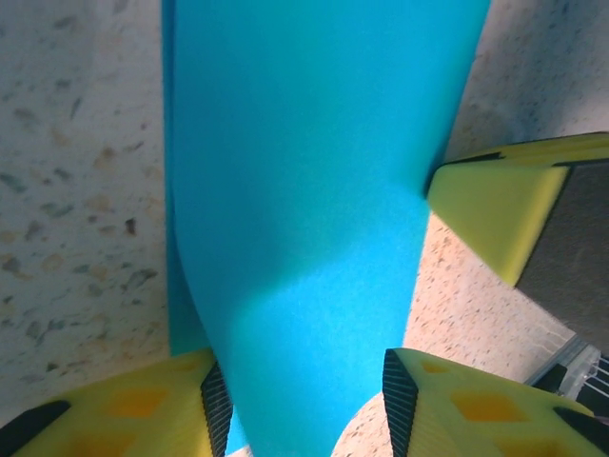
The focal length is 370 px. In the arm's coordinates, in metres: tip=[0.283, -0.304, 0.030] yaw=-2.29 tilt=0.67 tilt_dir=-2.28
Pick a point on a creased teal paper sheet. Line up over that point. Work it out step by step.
Creased teal paper sheet: at (314, 109)
Spot straight below the gripper: (267, 322)
Error right in the image ≈ 0.017 m
Error up in the image ≈ 0.058 m
Image right, in the arm's axes = (cos(yaw), sin(yaw)) = (cos(-2.29), sin(-2.29)) = (-0.659, -0.752)
Image up, in the arm's axes = (-sin(yaw), cos(yaw)) = (0.752, -0.659)
Move = error right × image right + error up × image up = 0.017 × (-0.659, -0.752) + 0.058 × (0.752, -0.659) = (0.032, -0.051) m
New position = tip + move = (0.283, -0.304) + (0.032, -0.051) = (0.315, -0.355) m
Length of the move = √(0.032² + (-0.051)²) = 0.060 m
Lined up already (within 0.02 m)? 0.060 ≥ 0.02, so no
